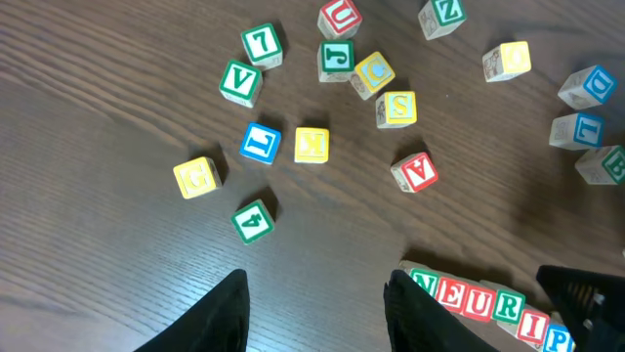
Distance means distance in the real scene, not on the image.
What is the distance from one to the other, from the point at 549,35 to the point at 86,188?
1.666ft

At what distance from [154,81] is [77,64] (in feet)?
0.24

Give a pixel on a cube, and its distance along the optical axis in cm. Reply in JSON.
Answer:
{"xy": [416, 171], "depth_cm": 29.9}

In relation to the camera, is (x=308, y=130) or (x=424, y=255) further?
(x=424, y=255)

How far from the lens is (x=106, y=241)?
0.30m

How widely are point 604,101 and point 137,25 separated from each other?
0.47m

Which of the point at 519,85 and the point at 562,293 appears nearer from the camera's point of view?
the point at 562,293

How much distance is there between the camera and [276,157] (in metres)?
0.32

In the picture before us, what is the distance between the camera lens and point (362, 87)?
306 mm

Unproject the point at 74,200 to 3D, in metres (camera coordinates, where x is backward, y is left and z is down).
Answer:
(-0.297, 0.227, 0.023)

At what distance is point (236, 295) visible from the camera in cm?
8.1

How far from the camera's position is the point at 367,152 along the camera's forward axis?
0.33 meters

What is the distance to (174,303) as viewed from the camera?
30.5 centimetres

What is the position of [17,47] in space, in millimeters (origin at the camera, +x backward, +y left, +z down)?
(-295, 279, -121)

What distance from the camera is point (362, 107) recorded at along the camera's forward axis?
32.6 centimetres

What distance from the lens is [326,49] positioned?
0.29 meters

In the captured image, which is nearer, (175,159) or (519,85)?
(175,159)

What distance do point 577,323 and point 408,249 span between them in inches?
5.54
